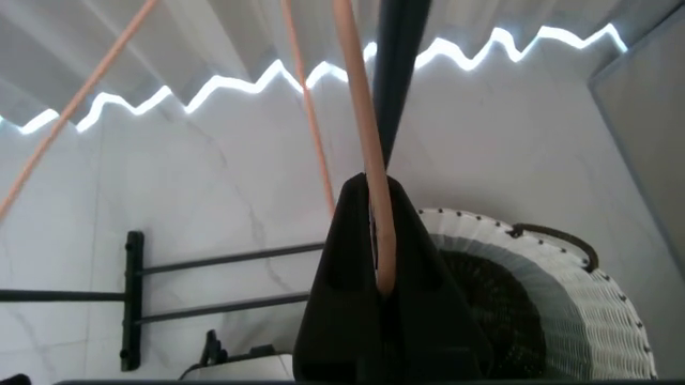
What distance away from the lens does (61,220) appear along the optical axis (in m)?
1.115

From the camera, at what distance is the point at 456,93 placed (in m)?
1.189

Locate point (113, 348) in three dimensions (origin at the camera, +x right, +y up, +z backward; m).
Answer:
(-0.677, -0.460, -1.002)

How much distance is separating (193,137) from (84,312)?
640 millimetres

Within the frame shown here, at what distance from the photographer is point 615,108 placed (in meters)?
1.130

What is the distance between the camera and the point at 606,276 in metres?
0.569

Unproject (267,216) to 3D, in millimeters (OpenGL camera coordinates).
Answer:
(-241, -75, -1104)

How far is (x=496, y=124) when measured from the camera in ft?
3.789

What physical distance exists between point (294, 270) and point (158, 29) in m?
0.784

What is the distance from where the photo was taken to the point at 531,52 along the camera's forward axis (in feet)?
3.970

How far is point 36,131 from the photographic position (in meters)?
1.196

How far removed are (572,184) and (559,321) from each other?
523mm

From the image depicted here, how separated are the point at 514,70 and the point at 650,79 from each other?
377 millimetres

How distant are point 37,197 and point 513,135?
1.607 meters

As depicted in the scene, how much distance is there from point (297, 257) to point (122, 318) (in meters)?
0.557

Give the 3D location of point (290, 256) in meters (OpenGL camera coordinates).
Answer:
(-0.160, -0.195, -1.067)

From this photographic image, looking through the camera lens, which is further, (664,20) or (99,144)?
(99,144)

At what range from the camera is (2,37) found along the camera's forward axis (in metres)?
0.817

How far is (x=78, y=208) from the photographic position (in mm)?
1126
